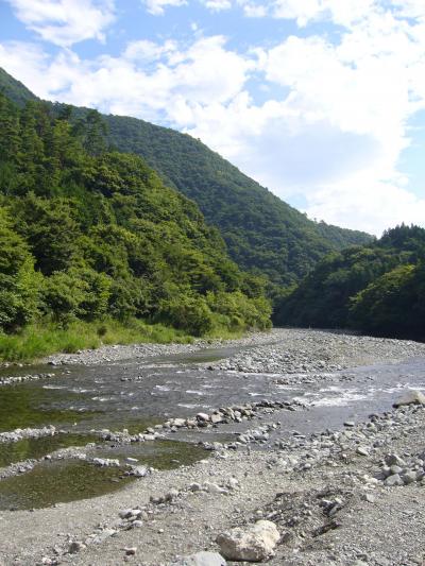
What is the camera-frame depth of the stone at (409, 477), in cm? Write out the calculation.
Opposite edges: (401, 476), (417, 476)
Real size parallel to the image plane ≈ 28.5 cm
Size in the image = 417 - 401 = 16 px
Focal length ≈ 490 px
Depth = focal length * real size / size in the image = 490 * 28.5 / 16 = 872.8 cm
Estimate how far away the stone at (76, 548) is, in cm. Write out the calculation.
Opposite edges: (68, 547), (85, 547)
Real size parallel to the image plane ≈ 25.9 cm
Size in the image = 85 - 68 = 17 px
Depth = focal length * real size / size in the image = 490 * 25.9 / 17 = 746.5 cm
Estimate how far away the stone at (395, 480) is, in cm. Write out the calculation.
Opposite edges: (384, 482), (403, 481)
Real size parallel to the image plane ≈ 35.0 cm
Size in the image = sqrt((403 - 384)^2 + (482 - 481)^2) = 19 px
Depth = focal length * real size / size in the image = 490 * 35.0 / 19 = 902.6 cm
